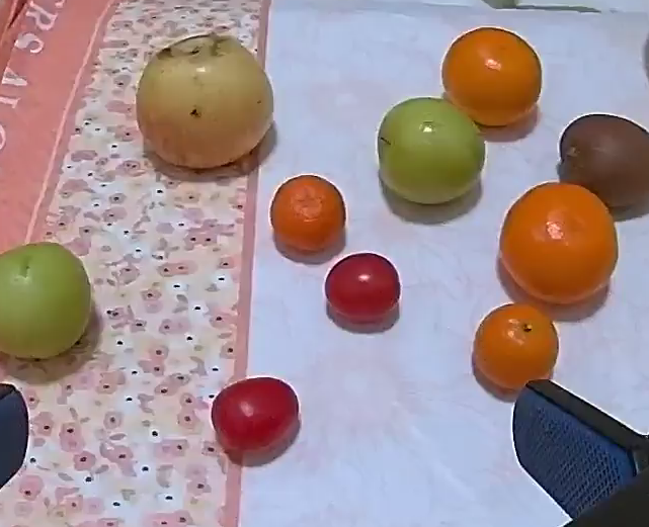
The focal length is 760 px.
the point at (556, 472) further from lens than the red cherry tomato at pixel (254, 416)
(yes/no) no
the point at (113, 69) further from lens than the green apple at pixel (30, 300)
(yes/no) yes
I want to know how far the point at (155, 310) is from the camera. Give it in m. 0.34
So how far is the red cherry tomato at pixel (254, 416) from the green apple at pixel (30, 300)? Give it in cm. 10
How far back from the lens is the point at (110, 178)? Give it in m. 0.39
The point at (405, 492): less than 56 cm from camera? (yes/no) yes
